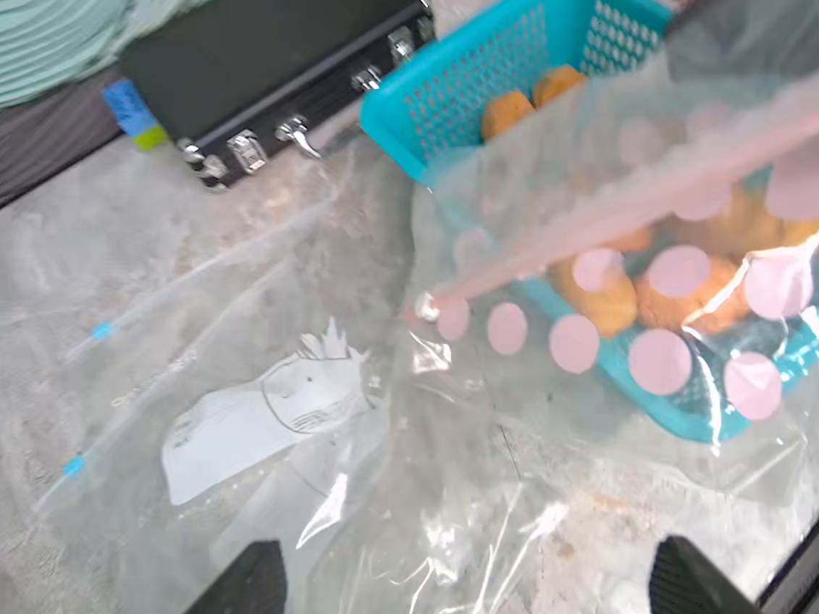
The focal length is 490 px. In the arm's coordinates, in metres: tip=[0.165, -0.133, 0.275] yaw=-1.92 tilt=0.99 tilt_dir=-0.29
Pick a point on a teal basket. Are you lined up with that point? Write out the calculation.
Teal basket: pixel (457, 61)
Spot straight below the gripper: (504, 568)
Offset right in the picture ≈ -0.024 m
Offset up in the picture ≈ 0.366 m
Picture right, in the arm's axes = (cos(yaw), sin(yaw)) = (cos(-1.92), sin(-1.92)) = (-0.342, -0.940)
Picture up, in the arm's axes = (-sin(yaw), cos(yaw)) = (0.940, -0.342)
Move = offset right × picture right + offset up × picture up = -0.024 × (-0.342, -0.940) + 0.366 × (0.940, -0.342) = (0.352, -0.103) m
Target = tip + move = (0.165, -0.133) + (0.352, -0.103) = (0.517, -0.236) m
Distance to move = √(0.352² + (-0.103)²) = 0.367 m
Lined up (within 0.02 m)? 0.367 ≥ 0.02, so no
